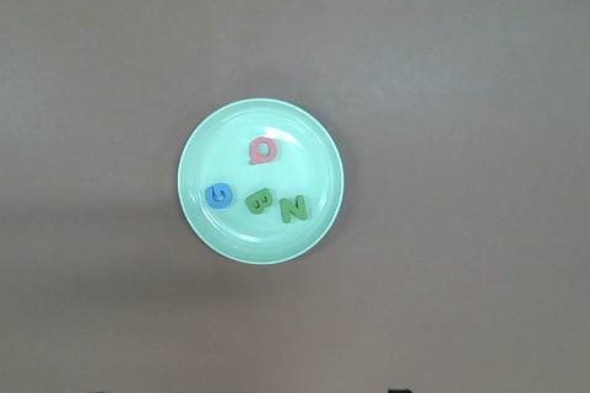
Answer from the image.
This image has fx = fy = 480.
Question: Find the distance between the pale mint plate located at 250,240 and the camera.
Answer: 23.5 inches

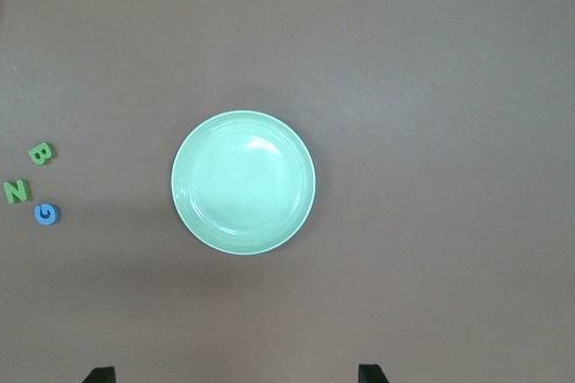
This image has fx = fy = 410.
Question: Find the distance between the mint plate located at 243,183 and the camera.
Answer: 23.0 inches

